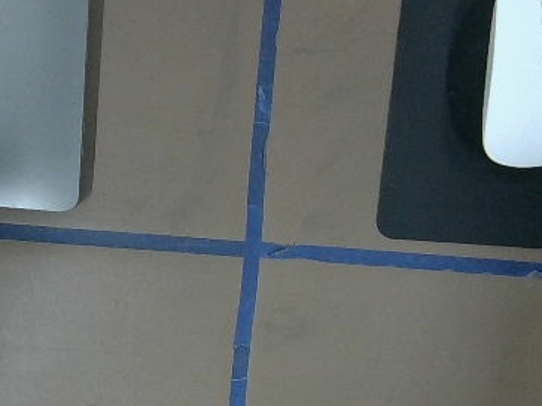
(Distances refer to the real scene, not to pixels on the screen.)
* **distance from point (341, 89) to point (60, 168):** 0.172 m
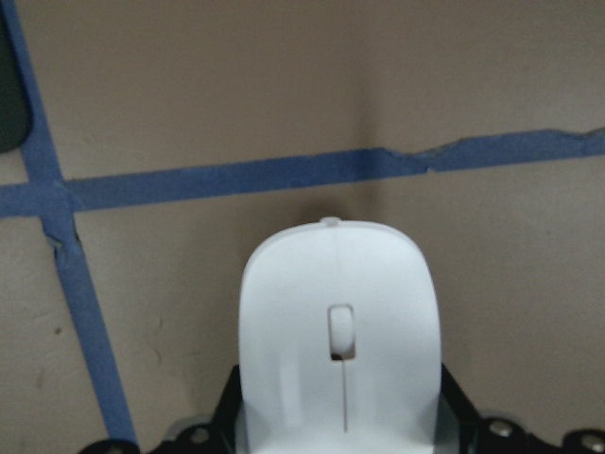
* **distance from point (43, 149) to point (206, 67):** 0.054 m
